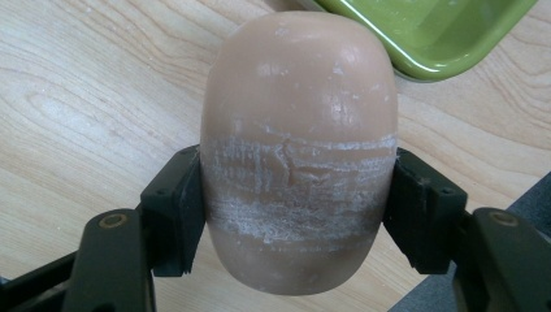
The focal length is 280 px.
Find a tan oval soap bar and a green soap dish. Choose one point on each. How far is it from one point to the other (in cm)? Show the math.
Tan oval soap bar: pixel (299, 128), depth ≈ 6.7 cm
Green soap dish: pixel (438, 35), depth ≈ 12.3 cm
Gap across the image ≈ 8.0 cm
Depth gap = 12.3 - 6.7 = 5.6 cm
Straight-line distance = sqrt(gap across the image^2 + depth gap^2) = sqrt(8.0^2 + 5.6^2) = 9.8 cm
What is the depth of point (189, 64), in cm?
13.2
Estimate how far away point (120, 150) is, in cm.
14.8
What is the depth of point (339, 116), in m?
0.067
